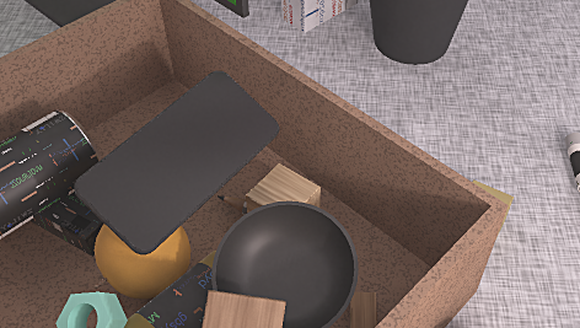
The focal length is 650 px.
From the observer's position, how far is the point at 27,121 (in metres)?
0.617

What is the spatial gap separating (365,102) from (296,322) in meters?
0.299

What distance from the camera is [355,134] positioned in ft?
1.741

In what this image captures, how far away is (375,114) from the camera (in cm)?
68.9

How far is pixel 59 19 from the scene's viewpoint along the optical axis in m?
0.789

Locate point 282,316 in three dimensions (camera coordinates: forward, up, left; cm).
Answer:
(40.6, -9.4, 0.5)

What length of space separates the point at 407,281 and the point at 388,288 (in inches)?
0.68

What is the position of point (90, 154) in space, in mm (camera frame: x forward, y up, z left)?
(558, 8, 165)

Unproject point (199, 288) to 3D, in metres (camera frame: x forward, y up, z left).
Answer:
(0.488, -0.091, 0.066)

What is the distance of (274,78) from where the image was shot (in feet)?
1.882

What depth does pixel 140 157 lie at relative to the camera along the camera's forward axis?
514mm

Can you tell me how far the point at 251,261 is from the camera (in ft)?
1.647

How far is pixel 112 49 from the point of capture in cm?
64.2

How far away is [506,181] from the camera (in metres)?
0.625
